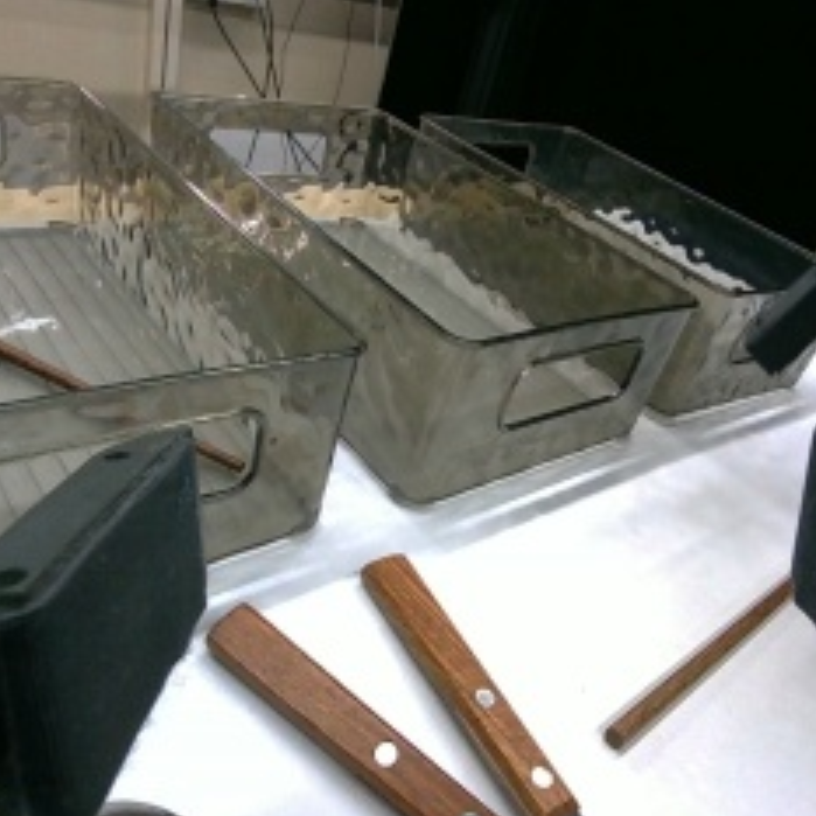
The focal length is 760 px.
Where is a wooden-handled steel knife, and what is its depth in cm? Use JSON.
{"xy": [257, 653], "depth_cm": 21.3}
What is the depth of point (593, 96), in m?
1.17
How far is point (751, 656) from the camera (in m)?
0.28
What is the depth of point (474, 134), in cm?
55.0
